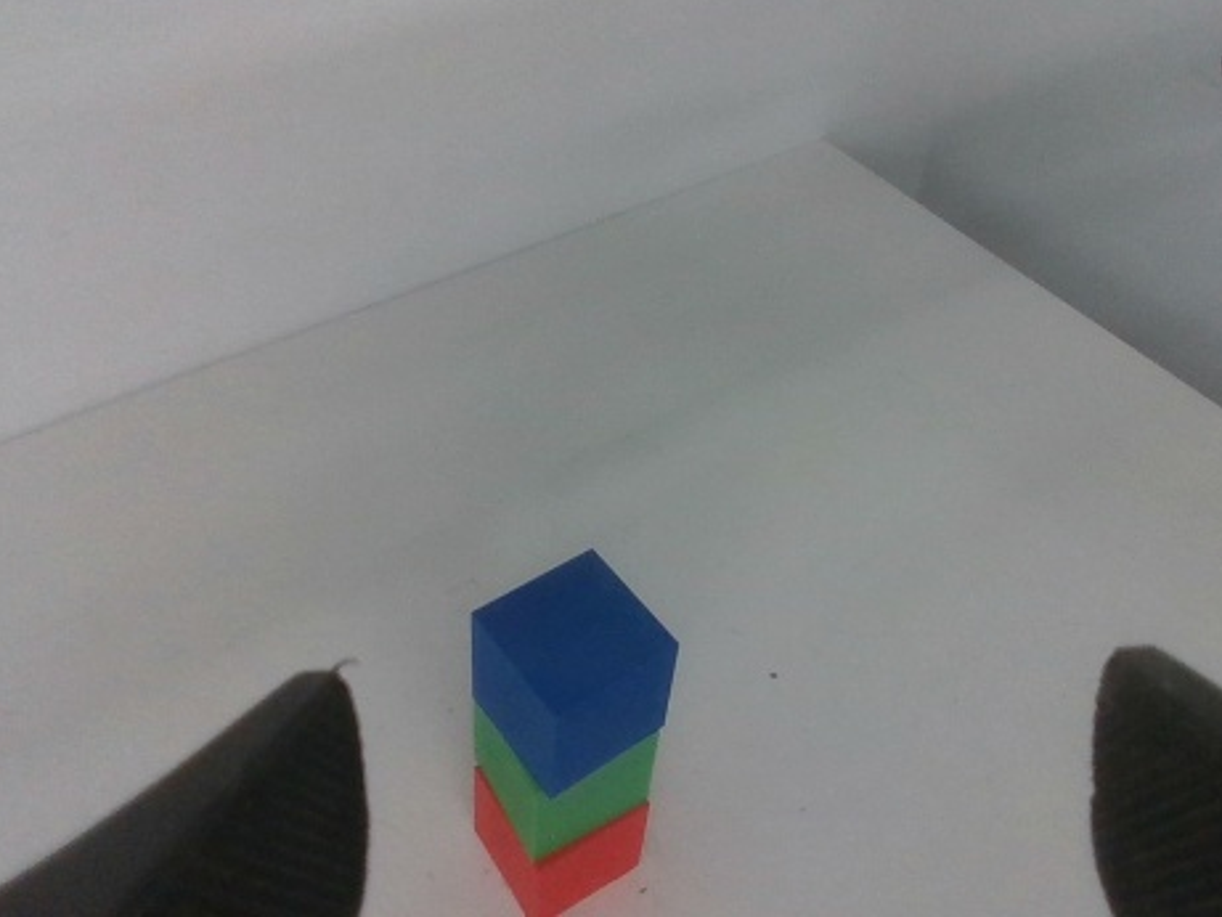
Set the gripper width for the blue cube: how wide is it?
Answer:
Best guess: 67 mm.
